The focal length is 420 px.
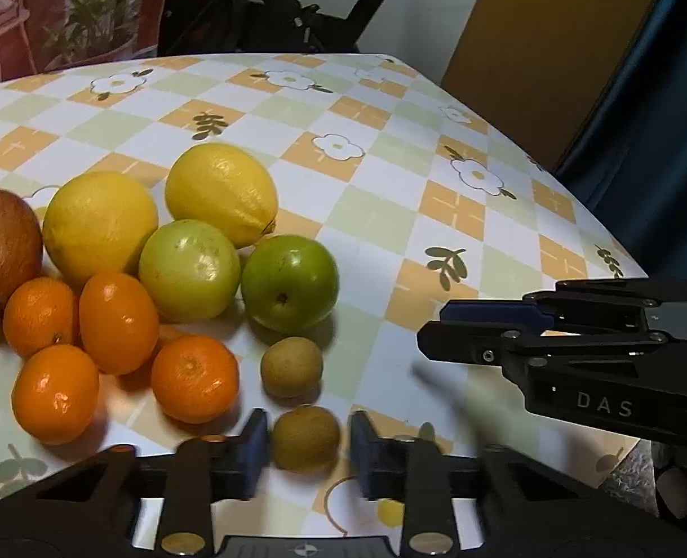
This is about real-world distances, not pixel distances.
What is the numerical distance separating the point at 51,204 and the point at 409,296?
0.652ft

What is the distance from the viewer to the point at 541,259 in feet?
1.055

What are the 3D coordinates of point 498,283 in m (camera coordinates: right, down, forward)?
(0.109, 0.002, 0.281)

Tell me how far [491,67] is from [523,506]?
0.900 meters

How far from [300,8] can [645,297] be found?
1.090 meters

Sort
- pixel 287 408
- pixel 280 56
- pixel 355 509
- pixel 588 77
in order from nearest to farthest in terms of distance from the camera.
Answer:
1. pixel 355 509
2. pixel 287 408
3. pixel 280 56
4. pixel 588 77

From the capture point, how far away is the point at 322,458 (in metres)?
0.146

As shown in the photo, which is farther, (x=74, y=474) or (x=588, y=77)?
(x=588, y=77)

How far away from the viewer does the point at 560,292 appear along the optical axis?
0.197 metres

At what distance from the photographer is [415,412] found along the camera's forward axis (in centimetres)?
19.5

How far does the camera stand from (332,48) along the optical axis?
1099mm

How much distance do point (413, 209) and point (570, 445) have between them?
0.195m

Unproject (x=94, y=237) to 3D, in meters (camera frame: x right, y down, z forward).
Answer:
(-0.106, -0.020, 0.159)

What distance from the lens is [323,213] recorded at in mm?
275

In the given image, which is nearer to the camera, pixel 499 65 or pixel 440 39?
pixel 499 65

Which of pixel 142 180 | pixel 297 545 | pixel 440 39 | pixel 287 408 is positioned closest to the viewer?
pixel 297 545

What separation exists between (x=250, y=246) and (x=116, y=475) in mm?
169

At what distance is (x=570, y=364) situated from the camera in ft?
0.435

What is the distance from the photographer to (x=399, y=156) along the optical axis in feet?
1.180

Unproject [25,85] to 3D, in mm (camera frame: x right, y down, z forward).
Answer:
(-318, -213, 308)

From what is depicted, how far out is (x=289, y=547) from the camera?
56mm

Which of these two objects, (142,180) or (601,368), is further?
(142,180)

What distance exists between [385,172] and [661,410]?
0.898ft
